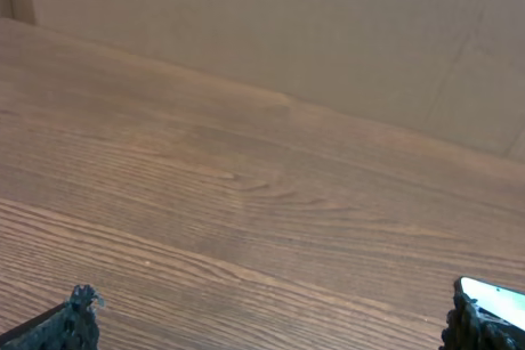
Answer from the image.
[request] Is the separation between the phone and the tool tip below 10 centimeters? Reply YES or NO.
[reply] NO
